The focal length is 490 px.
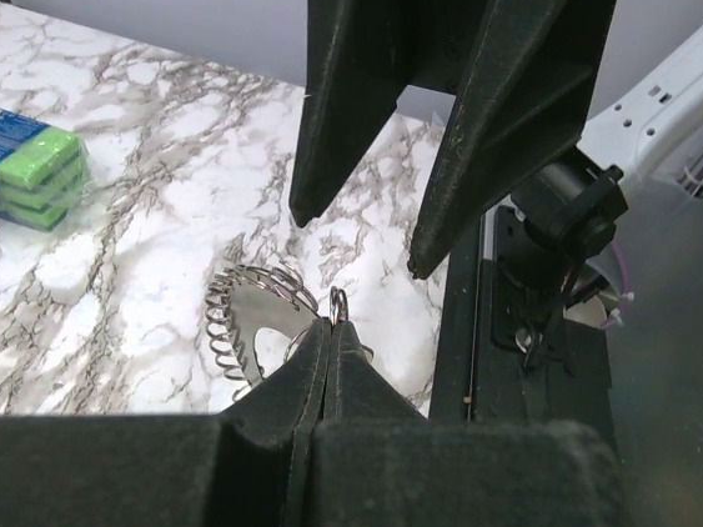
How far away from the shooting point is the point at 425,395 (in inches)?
15.86

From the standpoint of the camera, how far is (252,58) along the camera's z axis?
2.383ft

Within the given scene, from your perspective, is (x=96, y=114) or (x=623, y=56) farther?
(x=623, y=56)

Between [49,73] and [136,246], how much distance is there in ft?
1.057

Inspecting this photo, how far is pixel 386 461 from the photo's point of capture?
1.23 inches

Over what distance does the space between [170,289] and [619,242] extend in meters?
0.504

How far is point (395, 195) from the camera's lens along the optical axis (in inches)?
22.27

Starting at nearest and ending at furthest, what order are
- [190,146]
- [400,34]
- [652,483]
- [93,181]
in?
[400,34] → [652,483] → [93,181] → [190,146]

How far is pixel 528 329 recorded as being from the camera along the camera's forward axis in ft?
1.504

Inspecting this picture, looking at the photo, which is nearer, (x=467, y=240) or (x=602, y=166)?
(x=602, y=166)

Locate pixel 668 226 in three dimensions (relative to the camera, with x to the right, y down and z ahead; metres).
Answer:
(0.404, -0.047, 0.615)

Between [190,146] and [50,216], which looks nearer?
[50,216]

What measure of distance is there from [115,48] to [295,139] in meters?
0.299

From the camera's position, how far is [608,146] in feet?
1.274

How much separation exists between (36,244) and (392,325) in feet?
1.072

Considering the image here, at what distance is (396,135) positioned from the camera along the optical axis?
2.129 feet

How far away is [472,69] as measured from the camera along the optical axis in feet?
0.398

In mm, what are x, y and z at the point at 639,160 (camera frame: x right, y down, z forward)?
(224, -80, 375)

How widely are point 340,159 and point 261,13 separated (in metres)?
0.616

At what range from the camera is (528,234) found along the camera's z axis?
1.511ft

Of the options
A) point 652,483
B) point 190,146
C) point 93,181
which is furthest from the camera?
point 190,146

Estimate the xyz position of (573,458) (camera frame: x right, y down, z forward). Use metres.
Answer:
(0.014, 0.013, 0.031)

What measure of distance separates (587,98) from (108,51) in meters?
0.692
